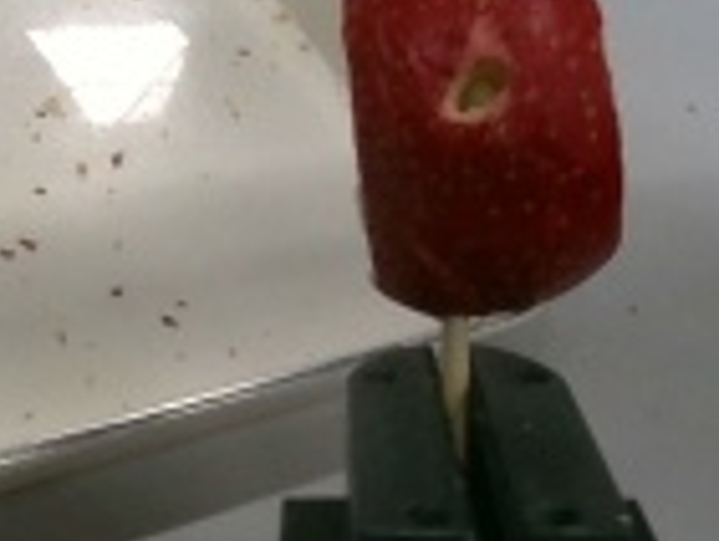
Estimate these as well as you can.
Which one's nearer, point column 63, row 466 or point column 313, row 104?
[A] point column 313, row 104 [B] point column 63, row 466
[B]
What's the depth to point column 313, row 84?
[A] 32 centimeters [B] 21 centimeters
[B]
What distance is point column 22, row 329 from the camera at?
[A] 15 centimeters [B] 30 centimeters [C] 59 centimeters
[A]
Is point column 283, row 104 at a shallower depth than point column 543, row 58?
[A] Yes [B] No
[B]
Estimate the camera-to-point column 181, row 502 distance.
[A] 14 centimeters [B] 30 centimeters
[A]
